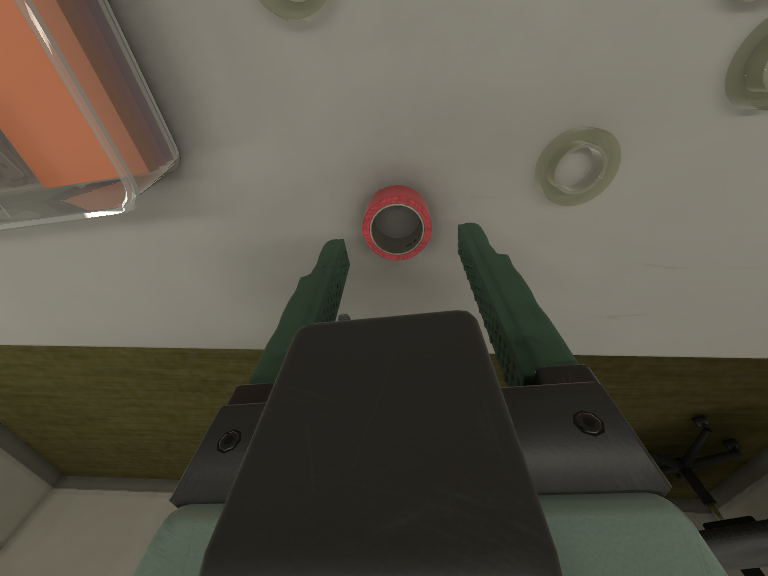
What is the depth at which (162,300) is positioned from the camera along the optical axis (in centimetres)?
25.9

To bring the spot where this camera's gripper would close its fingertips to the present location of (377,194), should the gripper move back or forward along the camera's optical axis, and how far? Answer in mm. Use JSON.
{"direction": "forward", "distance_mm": 26}

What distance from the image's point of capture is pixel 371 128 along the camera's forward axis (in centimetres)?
18.0

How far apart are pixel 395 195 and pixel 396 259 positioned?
42 millimetres

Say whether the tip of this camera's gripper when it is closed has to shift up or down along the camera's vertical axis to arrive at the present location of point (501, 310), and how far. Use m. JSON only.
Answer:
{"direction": "down", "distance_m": 0.030}

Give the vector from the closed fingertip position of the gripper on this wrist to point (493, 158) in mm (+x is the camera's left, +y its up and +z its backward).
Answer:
(-58, 56, -20)

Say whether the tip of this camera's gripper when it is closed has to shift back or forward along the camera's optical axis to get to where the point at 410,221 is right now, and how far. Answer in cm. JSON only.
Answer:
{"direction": "forward", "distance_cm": 4.5}

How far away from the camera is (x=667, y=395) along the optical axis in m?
1.417

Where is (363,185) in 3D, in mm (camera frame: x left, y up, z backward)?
(13, 67, -199)

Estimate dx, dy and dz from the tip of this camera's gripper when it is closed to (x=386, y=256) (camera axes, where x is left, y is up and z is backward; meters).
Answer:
(0.008, -0.003, -0.034)

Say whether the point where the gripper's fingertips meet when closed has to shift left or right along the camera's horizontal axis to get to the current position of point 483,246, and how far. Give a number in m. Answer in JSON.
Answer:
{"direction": "right", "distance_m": 0.034}

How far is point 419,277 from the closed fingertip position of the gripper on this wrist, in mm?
73

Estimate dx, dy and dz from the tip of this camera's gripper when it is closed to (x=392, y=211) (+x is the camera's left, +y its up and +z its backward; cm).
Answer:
(0.4, 2.9, -4.1)

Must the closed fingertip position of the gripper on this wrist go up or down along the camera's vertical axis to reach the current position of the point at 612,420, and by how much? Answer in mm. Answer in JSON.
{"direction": "down", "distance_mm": 46}

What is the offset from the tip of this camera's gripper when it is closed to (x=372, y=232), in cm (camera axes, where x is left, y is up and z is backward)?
(1.7, 1.2, -2.9)

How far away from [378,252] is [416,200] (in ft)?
0.134

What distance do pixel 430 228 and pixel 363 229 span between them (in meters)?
0.042

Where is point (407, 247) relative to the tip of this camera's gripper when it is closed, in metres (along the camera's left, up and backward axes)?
(-0.006, 0.004, -0.035)

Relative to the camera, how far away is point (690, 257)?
21.8cm

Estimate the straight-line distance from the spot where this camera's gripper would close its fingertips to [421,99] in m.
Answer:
0.084
